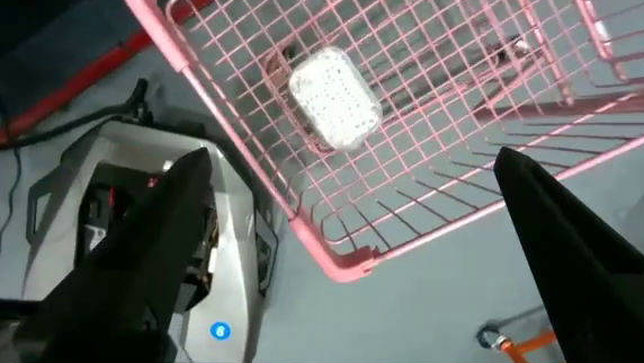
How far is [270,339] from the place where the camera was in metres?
1.18

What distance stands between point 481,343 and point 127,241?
4.346ft

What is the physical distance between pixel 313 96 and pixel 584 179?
102.9 centimetres

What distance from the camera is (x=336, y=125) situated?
350 millimetres

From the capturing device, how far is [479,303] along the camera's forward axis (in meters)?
1.17

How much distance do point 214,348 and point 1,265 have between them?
733mm

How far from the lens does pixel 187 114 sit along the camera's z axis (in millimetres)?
987

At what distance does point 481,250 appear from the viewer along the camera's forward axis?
111.9cm

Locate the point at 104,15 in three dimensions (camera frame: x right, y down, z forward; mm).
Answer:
(-496, -379, 838)

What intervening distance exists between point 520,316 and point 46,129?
1493mm

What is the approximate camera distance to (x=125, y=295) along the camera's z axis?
0.233 feet

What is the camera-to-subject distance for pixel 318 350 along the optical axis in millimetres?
1200

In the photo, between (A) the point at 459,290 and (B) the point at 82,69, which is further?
(A) the point at 459,290

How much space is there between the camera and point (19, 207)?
1.06 metres

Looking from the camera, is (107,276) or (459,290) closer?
(107,276)

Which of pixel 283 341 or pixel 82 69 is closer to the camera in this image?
pixel 82 69

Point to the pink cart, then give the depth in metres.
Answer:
(337, 266), 0.346 metres

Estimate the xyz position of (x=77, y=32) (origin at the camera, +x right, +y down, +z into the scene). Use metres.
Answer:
(-0.562, -0.343, 0.846)
